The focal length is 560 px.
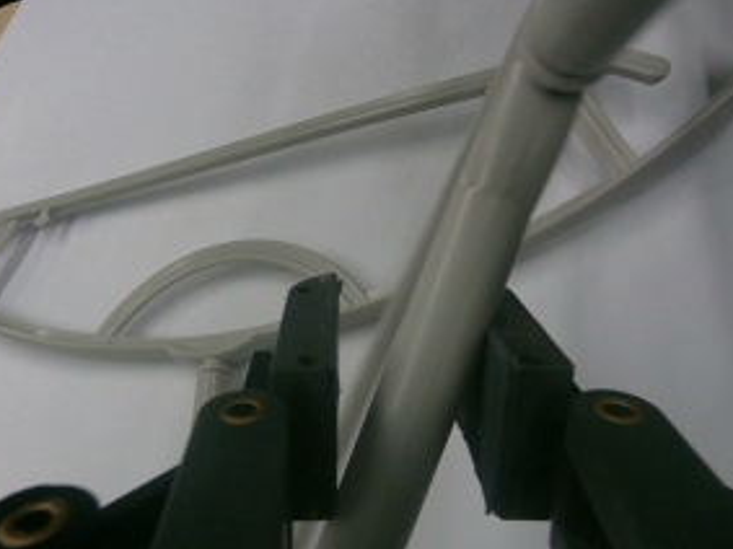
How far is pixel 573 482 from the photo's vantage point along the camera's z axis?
6.7 centimetres

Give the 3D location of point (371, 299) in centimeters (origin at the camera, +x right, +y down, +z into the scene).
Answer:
(0.2, 0.9, 21.0)

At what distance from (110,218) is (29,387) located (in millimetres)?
91

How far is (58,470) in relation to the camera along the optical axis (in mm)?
220

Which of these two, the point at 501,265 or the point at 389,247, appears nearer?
the point at 501,265

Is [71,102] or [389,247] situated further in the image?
[71,102]

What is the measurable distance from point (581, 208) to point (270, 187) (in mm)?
137

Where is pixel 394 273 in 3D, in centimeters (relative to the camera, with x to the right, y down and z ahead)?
(1.1, 0.0, 21.9)

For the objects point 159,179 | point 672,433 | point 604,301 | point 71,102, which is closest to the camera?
point 672,433

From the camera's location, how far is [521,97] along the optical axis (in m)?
0.081

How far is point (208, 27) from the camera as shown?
0.349 metres

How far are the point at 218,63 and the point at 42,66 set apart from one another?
0.161m

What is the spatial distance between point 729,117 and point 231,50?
0.254m

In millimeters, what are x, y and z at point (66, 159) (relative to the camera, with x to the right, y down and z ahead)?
(-177, -68, 325)

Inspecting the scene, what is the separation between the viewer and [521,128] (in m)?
0.082

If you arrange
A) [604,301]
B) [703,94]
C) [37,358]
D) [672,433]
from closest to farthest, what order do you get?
[672,433], [604,301], [703,94], [37,358]

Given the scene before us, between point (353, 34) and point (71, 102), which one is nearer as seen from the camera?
point (353, 34)

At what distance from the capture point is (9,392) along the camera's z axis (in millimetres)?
249

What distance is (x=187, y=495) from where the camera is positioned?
0.186ft

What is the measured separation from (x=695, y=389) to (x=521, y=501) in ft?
0.386

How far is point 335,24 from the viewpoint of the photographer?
12.17 inches

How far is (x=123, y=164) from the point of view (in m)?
0.306
